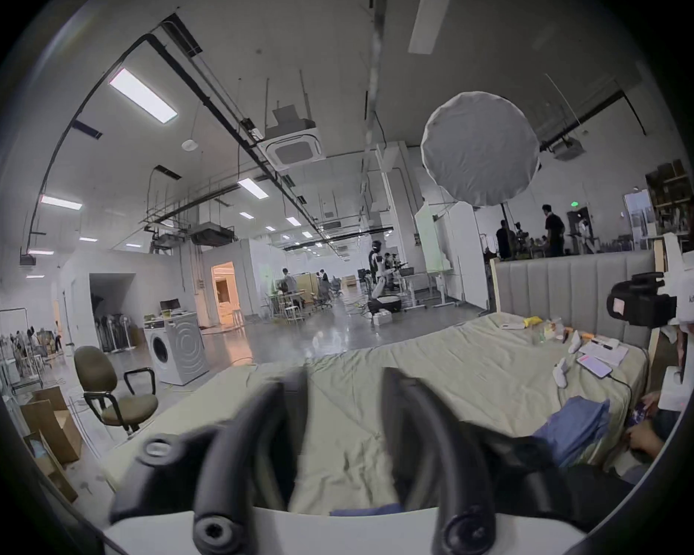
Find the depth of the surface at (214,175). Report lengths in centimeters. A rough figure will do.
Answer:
555
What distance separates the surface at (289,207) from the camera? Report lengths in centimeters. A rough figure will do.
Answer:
773
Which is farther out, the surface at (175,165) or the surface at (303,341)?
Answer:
surface at (175,165)
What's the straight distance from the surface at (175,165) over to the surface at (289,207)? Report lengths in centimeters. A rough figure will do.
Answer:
453
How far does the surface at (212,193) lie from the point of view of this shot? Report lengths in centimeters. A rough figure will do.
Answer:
460
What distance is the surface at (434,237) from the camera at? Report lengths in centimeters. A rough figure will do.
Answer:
410
